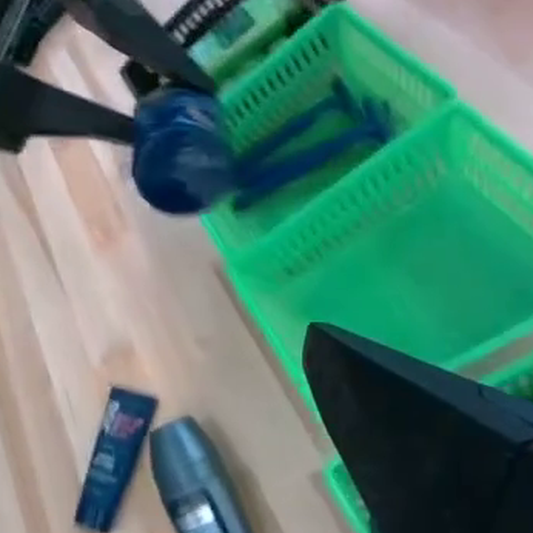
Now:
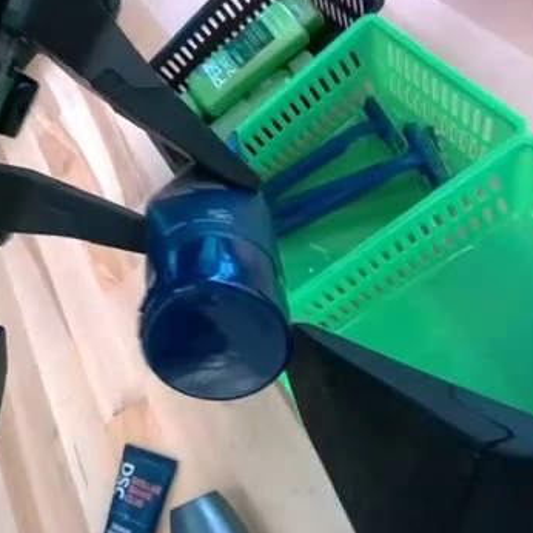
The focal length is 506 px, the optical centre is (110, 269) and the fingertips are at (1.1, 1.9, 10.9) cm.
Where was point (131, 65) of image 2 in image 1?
out of view
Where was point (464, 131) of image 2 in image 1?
[409, 102]
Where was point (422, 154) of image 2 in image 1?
[378, 124]
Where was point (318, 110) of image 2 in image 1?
[292, 87]
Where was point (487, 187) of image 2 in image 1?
[426, 147]
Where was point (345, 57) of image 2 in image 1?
[315, 38]
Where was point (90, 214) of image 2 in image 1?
[91, 115]
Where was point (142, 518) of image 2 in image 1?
[125, 447]
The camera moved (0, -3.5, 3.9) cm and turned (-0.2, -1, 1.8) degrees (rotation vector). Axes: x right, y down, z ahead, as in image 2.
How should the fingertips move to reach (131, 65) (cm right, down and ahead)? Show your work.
Same point in image 1: out of view, so can't triangulate
Estimated depth ≈ 13.0 cm
Right of the camera = (x − centre x) × depth ÷ focal length = (131 − 110) × 13.0 ÷ 506 = 0.5 cm
Down from the camera = (y − centre y) × depth ÷ focal length = (65 − 269) × 13.0 ÷ 506 = -5.2 cm
From the fingertips = (right, down, depth) − fingertips = (0.5, -5.2, 13.0) − (1.1, 1.9, 10.9) = (-0.6, -7.1, 2.1) cm
Between the fingers? no
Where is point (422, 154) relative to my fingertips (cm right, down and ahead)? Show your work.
Same point in image 1: (378, 124)
Lens distortion: small
Corrected for the turn = (378, 124) rotated by (0.2, 1, -1.8) degrees = (385, 112)
Disparity in y = 112 − 154 = -42 px
Pixels from centre = 112 − 269 = -157 px
Depth = (focal length × move down − pixels from centre × move ahead) ÷ disparity = (506 × (-3.5) − (-157) × 3.9) ÷ (-42) = (-1771 − (-612.3)) ÷ (-42) = -1158.7 ÷ (-42) = 27.6 cm
Right of the camera ≈ 17.3 cm
Down from the camera ≈ -6.4 cm
From the fingertips = (right, down, depth) − fingertips = (17.3, -6.4, 27.6) − (1.1, 1.9, 10.9) = (16.2, -8.3, 16.7) cm
Between the fingers? no
